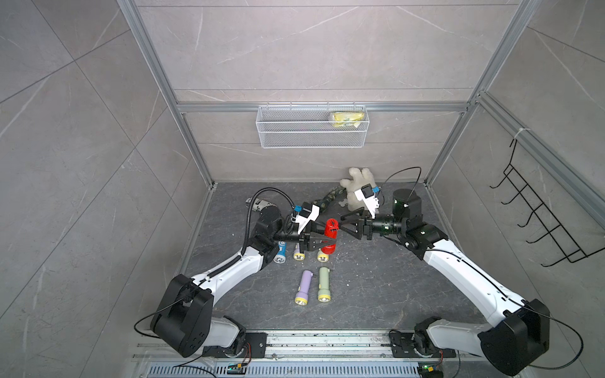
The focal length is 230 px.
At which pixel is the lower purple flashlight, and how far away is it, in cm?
(301, 299), 81.9 cm
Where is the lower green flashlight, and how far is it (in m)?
(324, 294), 0.821 m
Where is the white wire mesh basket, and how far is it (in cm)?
(328, 126), 91.5 cm
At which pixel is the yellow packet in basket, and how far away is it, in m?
(340, 119), 0.868 m
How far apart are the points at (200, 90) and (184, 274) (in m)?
0.736
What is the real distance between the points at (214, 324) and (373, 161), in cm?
97.2
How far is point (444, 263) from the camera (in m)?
0.506
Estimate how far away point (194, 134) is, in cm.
105.1
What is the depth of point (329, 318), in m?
0.809
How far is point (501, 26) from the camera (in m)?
0.744
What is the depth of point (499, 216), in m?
0.834
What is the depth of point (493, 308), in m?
0.420
